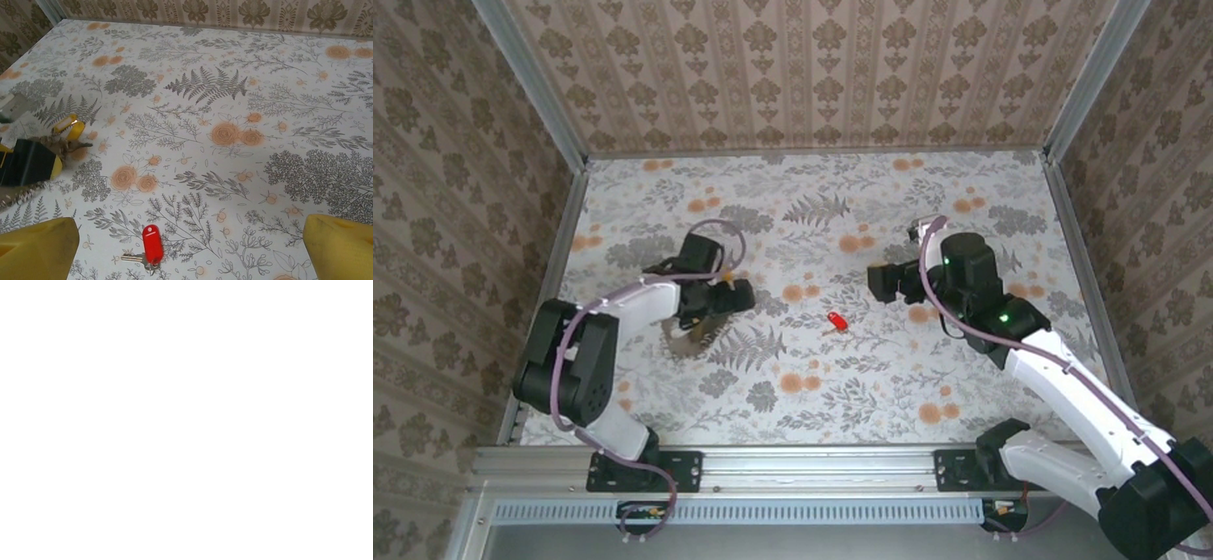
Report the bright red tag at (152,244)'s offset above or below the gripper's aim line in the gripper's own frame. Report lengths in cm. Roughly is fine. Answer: Down: 17 centimeters.
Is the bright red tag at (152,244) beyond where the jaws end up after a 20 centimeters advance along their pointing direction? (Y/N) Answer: N.
